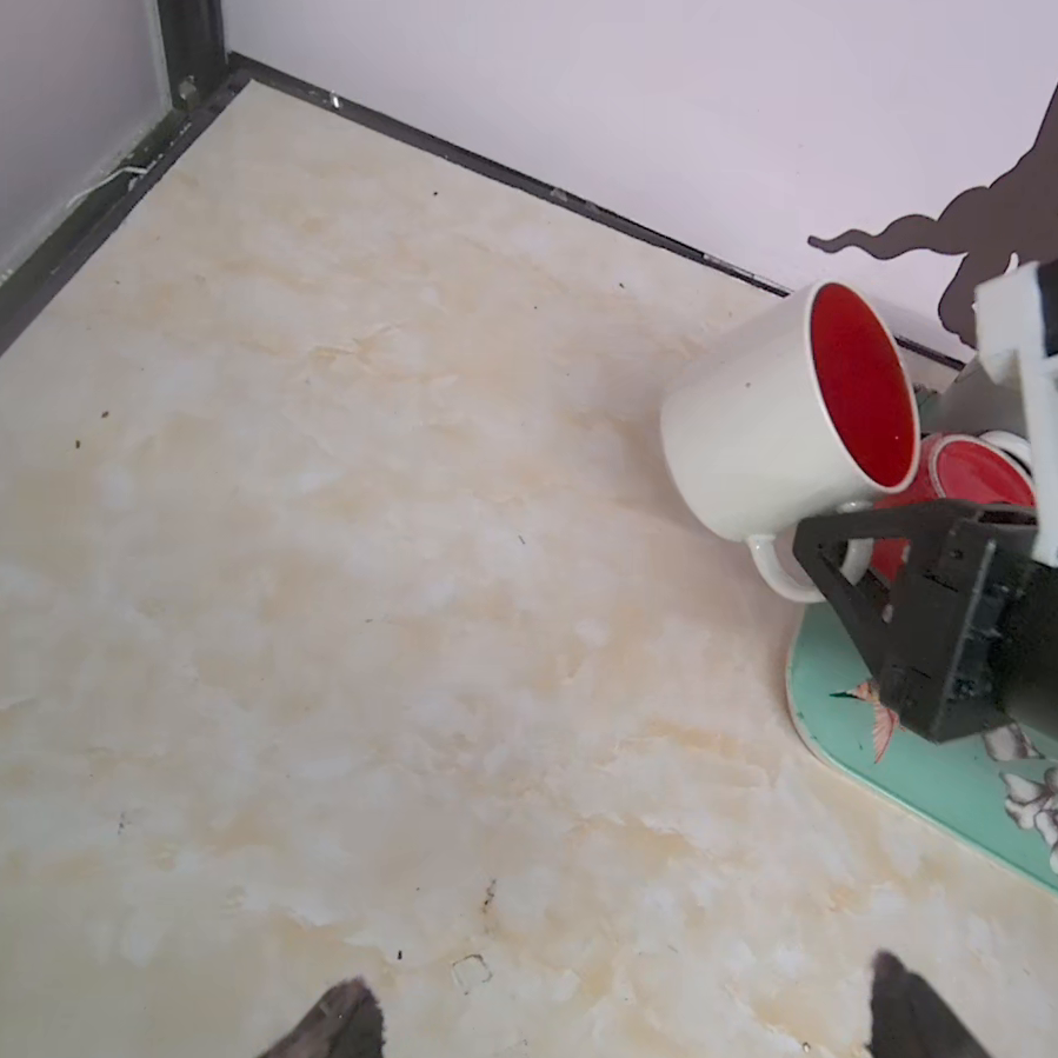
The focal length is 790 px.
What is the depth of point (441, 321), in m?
0.48
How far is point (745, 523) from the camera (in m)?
0.35
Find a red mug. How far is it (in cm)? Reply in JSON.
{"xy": [964, 470], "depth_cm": 40.5}
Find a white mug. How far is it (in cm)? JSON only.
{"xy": [791, 425], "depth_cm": 30.9}
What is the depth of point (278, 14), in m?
0.55
